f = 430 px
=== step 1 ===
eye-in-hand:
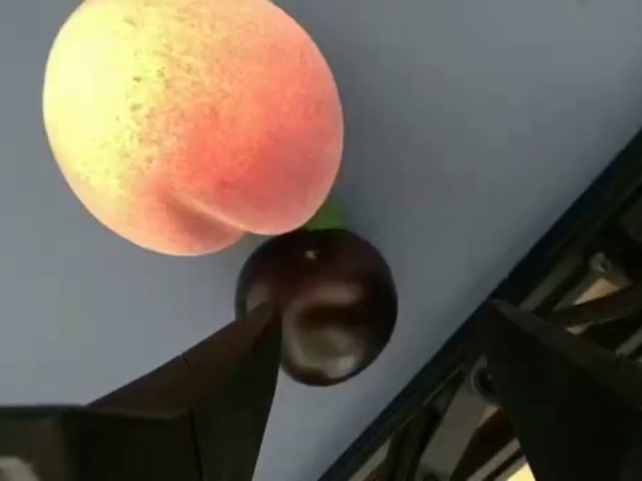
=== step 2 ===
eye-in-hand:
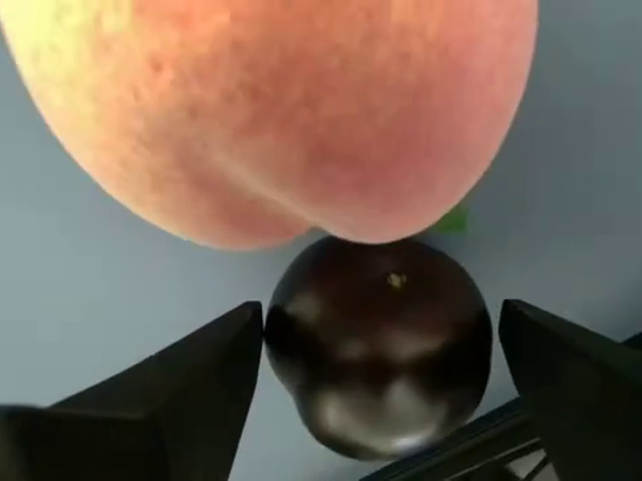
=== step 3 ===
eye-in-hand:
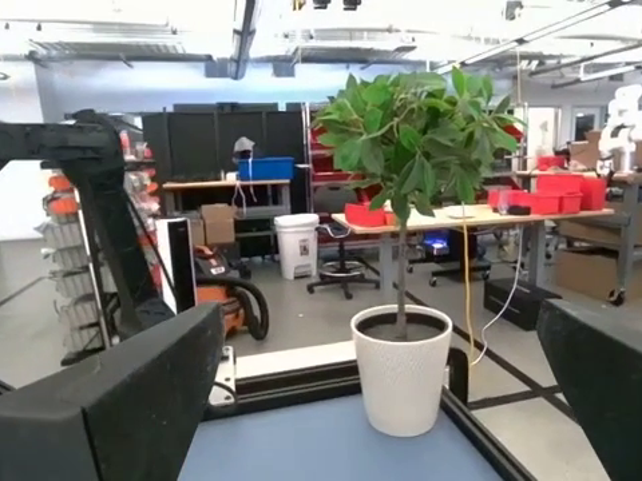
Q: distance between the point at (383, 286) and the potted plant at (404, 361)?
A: 2648 mm.
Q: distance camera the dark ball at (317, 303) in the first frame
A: 139 mm.
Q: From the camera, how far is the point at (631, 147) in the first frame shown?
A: 160 mm.
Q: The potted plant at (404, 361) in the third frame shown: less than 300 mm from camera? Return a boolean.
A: False
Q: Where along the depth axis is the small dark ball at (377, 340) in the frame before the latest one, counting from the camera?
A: 90 mm.
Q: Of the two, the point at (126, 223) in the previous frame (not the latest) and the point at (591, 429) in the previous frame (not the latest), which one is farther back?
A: The point at (126, 223) in the previous frame (not the latest).
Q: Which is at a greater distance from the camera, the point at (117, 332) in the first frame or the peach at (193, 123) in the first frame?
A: The point at (117, 332) in the first frame.
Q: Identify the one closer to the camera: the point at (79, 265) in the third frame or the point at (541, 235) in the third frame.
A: The point at (79, 265) in the third frame.
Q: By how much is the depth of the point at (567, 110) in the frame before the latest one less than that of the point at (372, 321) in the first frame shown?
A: 39 mm.
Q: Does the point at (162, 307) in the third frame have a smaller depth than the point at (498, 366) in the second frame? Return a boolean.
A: False
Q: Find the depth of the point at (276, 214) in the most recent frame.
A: 3780 mm.
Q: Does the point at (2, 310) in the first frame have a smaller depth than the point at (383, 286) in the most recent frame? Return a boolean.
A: True
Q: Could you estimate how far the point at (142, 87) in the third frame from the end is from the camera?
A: 91 mm.
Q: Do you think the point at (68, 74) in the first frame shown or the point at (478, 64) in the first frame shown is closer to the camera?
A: The point at (68, 74) in the first frame shown.
